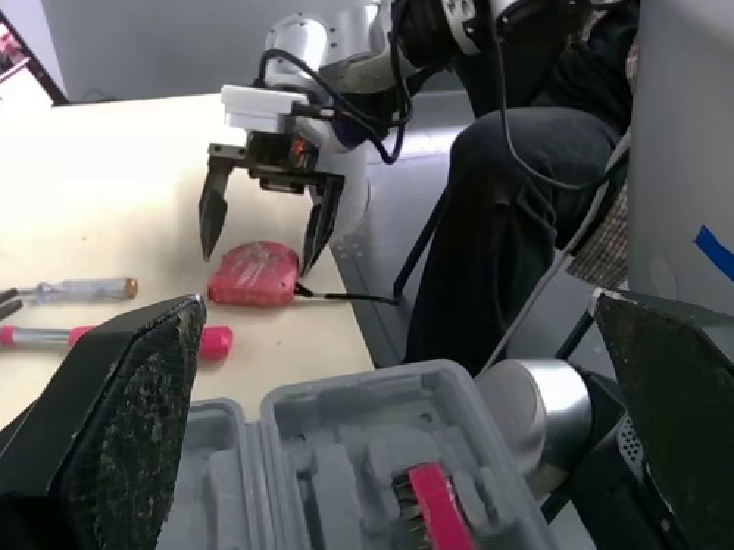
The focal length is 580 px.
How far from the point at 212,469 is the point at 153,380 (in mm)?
208

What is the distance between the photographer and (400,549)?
250 mm

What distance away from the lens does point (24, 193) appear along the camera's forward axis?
48.1 cm

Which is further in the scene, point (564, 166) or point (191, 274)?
point (564, 166)

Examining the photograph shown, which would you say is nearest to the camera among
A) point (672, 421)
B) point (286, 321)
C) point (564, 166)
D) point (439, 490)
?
point (672, 421)

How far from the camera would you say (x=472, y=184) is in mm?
753

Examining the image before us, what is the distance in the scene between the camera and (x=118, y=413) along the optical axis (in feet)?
0.22

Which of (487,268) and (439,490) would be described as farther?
(487,268)

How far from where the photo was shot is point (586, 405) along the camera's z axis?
0.39 meters

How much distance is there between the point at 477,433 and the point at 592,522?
0.11 meters

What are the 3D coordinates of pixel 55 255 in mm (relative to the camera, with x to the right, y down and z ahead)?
(-228, -14, 415)

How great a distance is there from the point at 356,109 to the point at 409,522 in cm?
26.0

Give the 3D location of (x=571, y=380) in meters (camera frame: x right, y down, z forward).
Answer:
(0.139, 0.072, 0.399)

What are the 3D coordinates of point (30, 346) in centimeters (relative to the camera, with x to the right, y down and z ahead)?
(-20.4, 4.3, 34.3)

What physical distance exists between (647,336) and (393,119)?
346 millimetres

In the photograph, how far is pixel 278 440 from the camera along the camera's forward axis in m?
0.28

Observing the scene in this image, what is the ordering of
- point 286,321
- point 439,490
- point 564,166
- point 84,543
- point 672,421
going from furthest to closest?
point 564,166, point 286,321, point 439,490, point 672,421, point 84,543

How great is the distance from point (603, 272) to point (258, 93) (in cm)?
75.1

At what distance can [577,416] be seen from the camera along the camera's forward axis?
0.38 m

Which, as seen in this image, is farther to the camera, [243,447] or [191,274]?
[191,274]

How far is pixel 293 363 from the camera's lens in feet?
1.11

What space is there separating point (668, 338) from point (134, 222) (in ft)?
1.42

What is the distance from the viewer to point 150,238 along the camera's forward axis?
43.2cm
